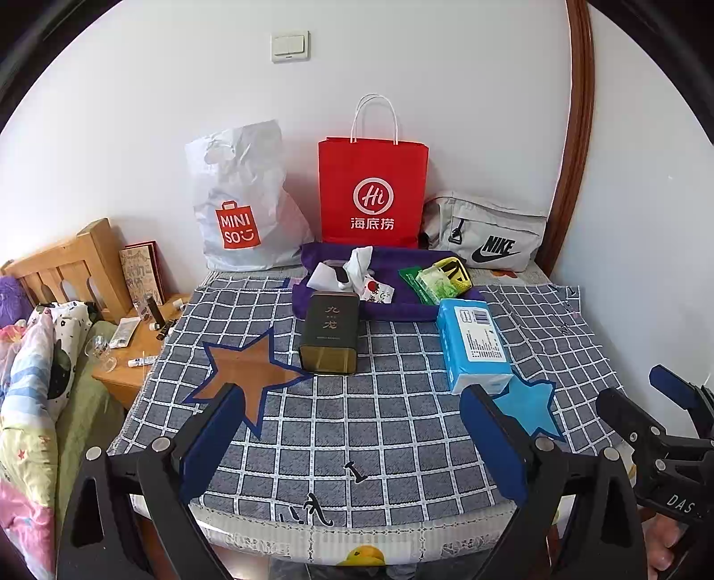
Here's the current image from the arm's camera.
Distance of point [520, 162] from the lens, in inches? 23.1 in
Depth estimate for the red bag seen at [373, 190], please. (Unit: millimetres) 537 mm
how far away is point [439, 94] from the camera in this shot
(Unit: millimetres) 485 mm
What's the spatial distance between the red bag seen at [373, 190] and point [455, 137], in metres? 0.286 m
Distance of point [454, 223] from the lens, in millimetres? 597 mm
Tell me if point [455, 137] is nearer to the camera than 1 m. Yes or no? yes
